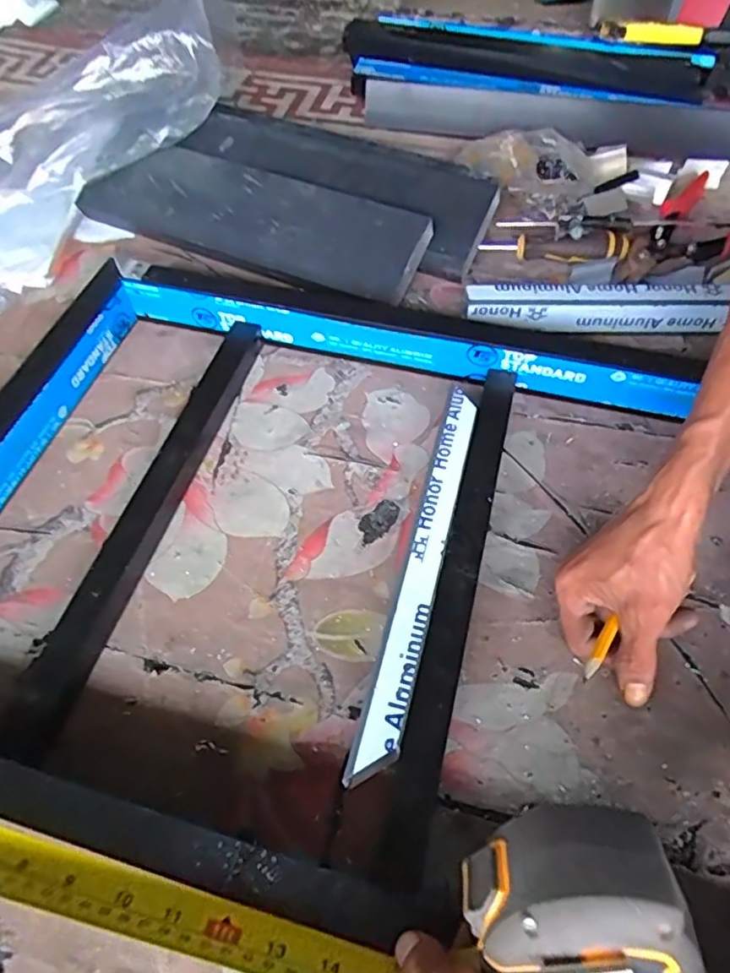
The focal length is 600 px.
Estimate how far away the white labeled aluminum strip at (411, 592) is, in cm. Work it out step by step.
Edges: (468, 397), (358, 785)
Physical size ~ 26.8 cm
Apparent size = sqrt((468 - 358)**2 + (785 - 397)**2) = 403 px
Distance = focal length * physical size / apparent size = 600 * 26.8 / 403 = 39.9 cm
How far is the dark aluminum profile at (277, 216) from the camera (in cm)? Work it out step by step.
Edges: (91, 184), (415, 275)
Physical size ~ 34.4 cm
Apparent size = sqrt((415 - 91)**2 + (275 - 184)**2) = 337 px
Distance = focal length * physical size / apparent size = 600 * 34.4 / 337 = 61.2 cm
